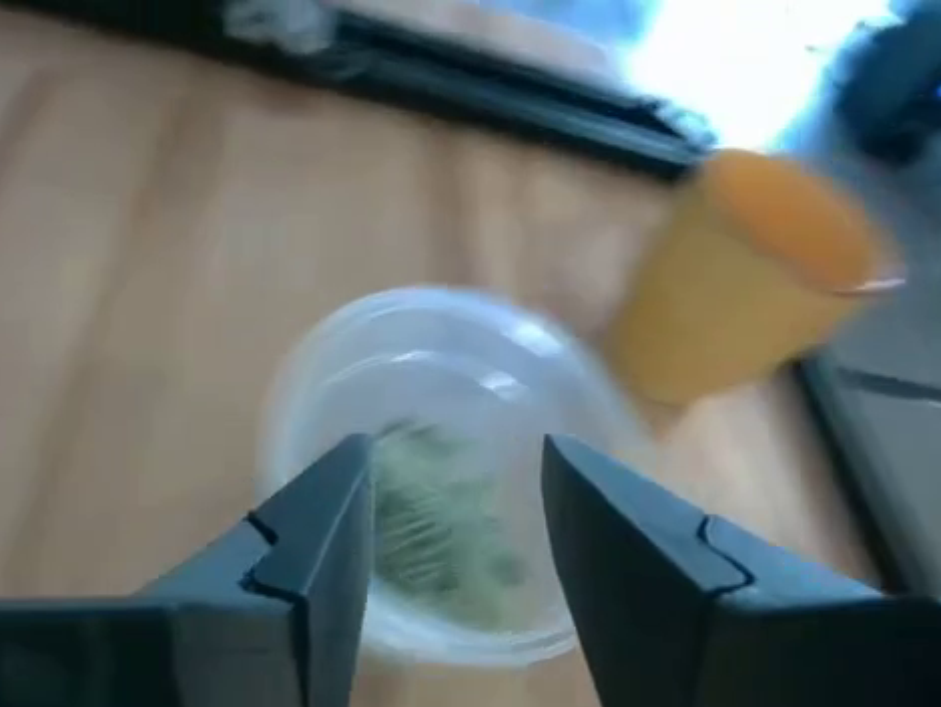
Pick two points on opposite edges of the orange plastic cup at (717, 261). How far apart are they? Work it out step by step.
Physical span ≈ 8.0 cm
Opposite edges: (674, 204), (790, 359)
Span in the image = √((790 − 674)² + (359 − 204)²) = 194 px
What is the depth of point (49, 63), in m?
0.333
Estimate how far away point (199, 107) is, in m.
0.348
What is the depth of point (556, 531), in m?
0.101
